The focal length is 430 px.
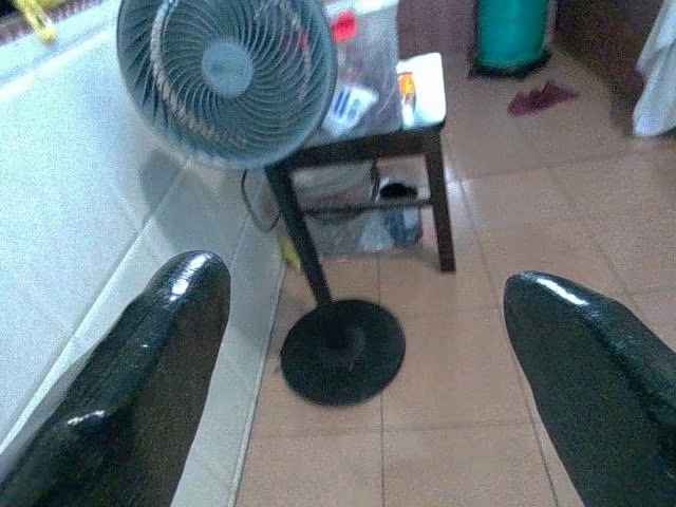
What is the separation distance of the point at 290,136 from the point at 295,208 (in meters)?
0.22

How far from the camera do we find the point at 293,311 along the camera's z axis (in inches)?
42.84

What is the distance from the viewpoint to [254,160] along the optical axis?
0.54m

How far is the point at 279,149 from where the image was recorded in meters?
0.54

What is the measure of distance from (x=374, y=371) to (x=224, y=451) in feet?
1.08

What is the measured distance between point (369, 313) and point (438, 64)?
614mm

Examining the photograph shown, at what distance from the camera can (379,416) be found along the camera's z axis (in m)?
0.86

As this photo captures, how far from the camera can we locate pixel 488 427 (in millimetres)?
806

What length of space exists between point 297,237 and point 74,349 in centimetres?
38.4

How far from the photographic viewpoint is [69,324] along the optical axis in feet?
1.56

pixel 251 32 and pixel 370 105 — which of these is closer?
pixel 251 32

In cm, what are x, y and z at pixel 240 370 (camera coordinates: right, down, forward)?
(-20.4, 23.9, 86.8)

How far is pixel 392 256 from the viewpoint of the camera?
117.2 centimetres

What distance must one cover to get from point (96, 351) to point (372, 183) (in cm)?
107.0

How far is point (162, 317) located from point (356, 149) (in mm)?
837

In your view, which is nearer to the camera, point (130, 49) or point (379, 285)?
point (130, 49)

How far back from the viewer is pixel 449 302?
101.2cm

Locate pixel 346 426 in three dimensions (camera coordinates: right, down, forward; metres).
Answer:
(0.012, 0.350, 0.861)

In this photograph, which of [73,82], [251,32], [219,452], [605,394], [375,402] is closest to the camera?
[605,394]

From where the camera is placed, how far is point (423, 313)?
39.69 inches

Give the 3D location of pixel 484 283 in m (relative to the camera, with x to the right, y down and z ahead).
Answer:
(0.346, 0.075, 1.031)

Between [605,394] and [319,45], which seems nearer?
[605,394]

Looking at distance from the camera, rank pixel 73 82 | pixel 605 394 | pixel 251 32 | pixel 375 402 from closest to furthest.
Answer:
pixel 605 394
pixel 251 32
pixel 73 82
pixel 375 402
